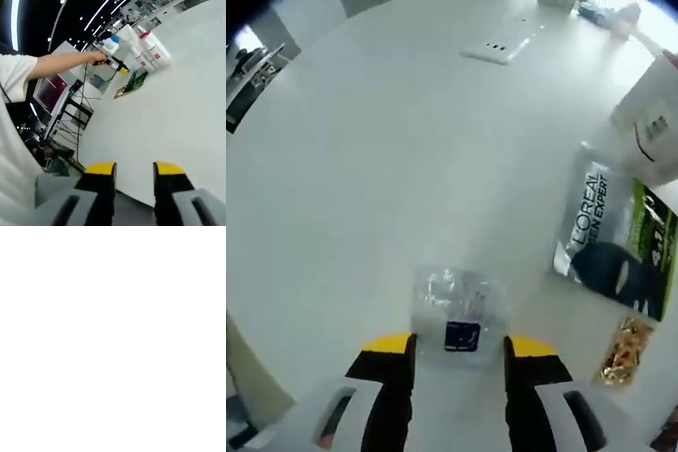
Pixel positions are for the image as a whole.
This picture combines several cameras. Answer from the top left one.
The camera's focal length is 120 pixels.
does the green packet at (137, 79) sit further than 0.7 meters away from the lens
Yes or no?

No.

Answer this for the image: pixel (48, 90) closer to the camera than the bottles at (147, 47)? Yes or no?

No.

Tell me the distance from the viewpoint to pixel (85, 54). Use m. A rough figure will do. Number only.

0.49

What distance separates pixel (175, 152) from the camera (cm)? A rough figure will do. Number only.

18

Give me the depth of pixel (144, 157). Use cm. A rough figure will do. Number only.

23

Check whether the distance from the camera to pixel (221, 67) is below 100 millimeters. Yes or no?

No.

